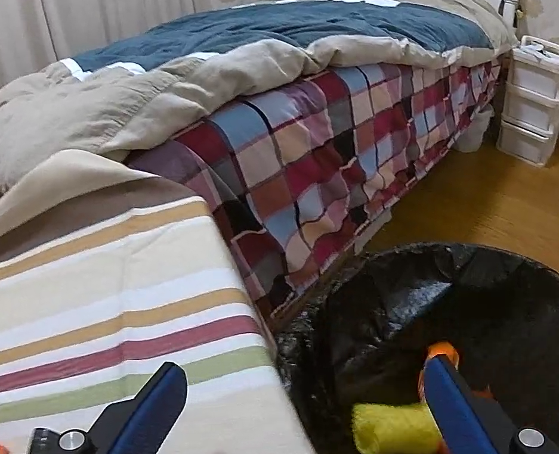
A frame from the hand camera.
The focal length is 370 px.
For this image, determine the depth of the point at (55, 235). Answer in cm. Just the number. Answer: 25.4
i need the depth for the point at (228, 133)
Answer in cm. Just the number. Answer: 44.4
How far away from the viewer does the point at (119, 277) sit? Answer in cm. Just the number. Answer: 20.8
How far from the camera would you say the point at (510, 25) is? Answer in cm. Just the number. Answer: 128.7
